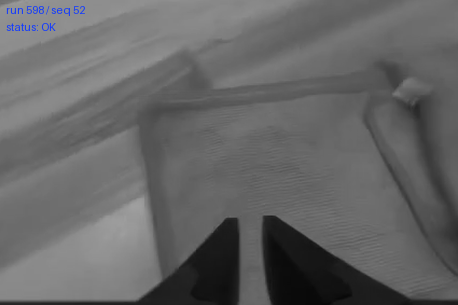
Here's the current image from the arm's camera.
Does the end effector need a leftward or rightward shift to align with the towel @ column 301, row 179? Right.
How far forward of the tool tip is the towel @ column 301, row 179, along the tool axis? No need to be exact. ~10 centimeters.
